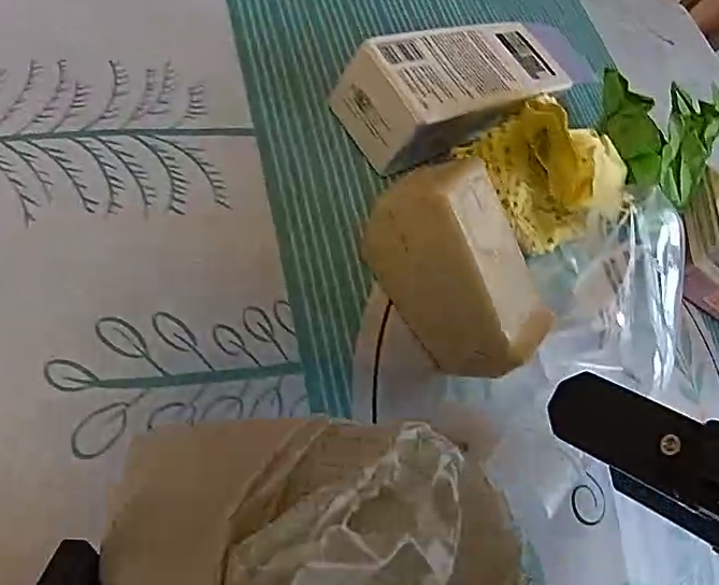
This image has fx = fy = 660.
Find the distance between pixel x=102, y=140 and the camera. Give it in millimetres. About 177 mm from the camera.
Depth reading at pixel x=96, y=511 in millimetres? Depth: 136 mm.
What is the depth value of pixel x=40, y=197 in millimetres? That's 162 mm.
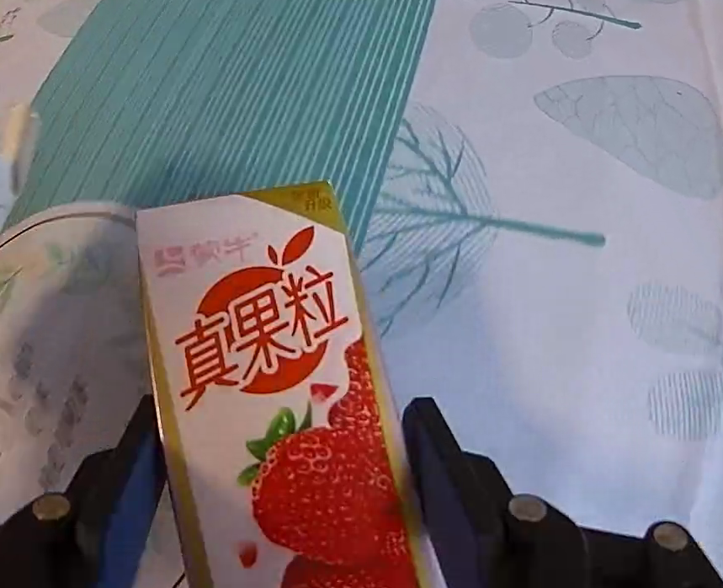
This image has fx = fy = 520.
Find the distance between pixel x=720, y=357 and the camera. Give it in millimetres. About 146 mm from the camera.
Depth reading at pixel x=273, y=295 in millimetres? Depth: 111 mm.
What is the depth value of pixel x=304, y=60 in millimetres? That's 219 mm.
